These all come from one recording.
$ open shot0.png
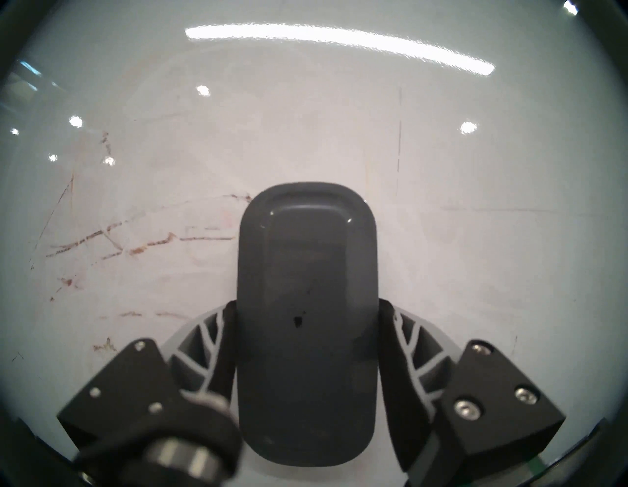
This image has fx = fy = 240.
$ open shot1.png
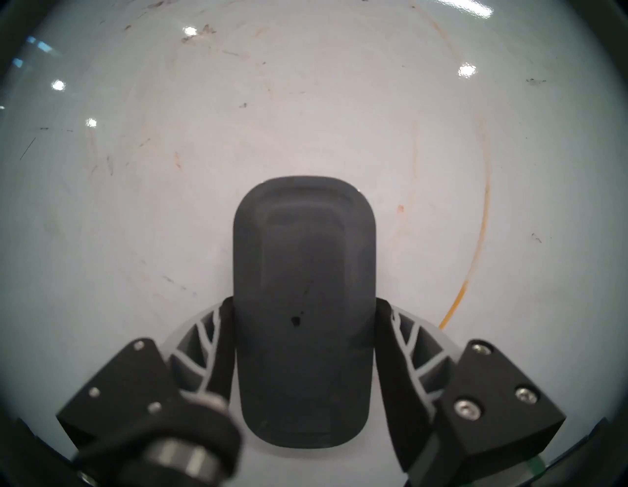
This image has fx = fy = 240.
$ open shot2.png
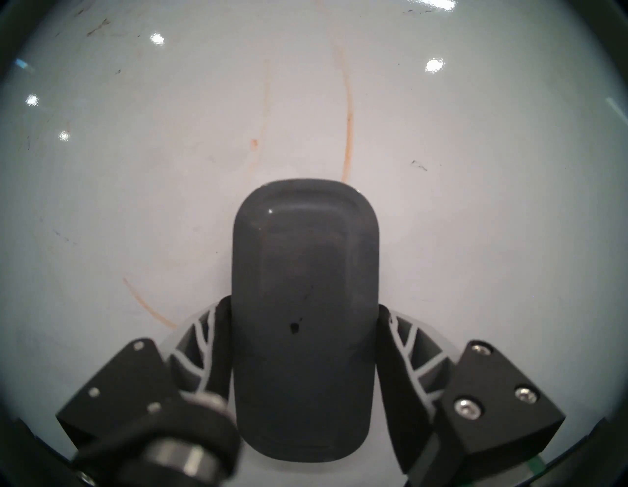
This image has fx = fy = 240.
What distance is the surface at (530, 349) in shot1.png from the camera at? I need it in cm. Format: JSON {"estimate_cm": 12.0}
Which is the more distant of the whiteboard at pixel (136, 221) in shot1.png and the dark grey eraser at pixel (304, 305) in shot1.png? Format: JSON {"estimate": "whiteboard"}
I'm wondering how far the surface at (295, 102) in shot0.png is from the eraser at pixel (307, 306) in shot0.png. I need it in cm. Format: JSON {"estimate_cm": 11.5}
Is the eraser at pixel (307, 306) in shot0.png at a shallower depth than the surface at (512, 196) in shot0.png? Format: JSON {"estimate": true}
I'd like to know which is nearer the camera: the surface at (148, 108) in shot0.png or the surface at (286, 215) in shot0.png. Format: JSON {"estimate": "surface at (286, 215) in shot0.png"}
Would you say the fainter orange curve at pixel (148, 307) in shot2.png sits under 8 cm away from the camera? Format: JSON {"estimate": false}
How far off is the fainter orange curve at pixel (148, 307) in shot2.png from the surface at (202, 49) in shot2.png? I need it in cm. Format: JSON {"estimate_cm": 13.7}
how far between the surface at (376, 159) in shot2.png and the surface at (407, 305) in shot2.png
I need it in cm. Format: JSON {"estimate_cm": 7.7}
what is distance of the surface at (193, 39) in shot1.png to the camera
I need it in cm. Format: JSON {"estimate_cm": 11.2}
